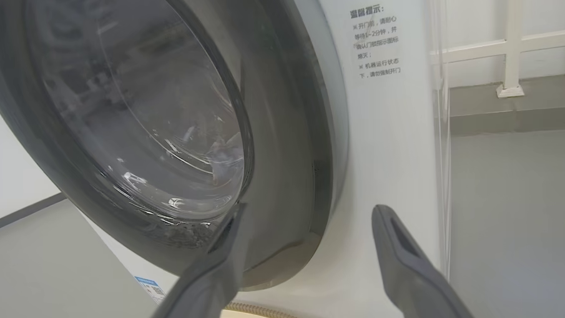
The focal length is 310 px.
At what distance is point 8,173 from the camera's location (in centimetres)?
163.8

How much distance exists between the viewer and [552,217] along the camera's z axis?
23.68 inches

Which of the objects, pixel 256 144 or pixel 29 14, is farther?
pixel 29 14

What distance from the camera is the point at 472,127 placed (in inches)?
38.41

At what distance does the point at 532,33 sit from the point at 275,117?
3.711ft

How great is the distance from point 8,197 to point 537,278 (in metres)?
2.246

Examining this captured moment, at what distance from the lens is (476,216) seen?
26.50 inches

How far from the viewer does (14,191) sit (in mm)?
1669

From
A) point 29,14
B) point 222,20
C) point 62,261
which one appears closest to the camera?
point 222,20

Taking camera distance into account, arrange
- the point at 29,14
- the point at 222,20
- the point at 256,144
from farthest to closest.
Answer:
1. the point at 29,14
2. the point at 256,144
3. the point at 222,20

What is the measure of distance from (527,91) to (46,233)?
200.4cm

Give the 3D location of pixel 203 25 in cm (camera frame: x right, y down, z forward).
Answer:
(-5.6, -9.4, 23.1)

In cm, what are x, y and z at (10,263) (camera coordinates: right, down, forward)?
(-109.8, 42.0, 122.8)

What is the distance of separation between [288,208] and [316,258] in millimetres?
121

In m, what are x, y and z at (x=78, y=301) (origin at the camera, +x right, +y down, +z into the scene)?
(-0.587, 0.408, 0.863)

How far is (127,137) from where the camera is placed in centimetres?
46.1

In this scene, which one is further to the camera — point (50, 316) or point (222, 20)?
point (50, 316)

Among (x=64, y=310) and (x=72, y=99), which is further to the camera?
(x=64, y=310)

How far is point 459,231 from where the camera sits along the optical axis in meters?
0.650

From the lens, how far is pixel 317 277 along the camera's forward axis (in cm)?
38.3

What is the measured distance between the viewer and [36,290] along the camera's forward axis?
0.978 m

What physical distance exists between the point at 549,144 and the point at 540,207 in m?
0.307

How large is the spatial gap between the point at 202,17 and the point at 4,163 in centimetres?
196.3
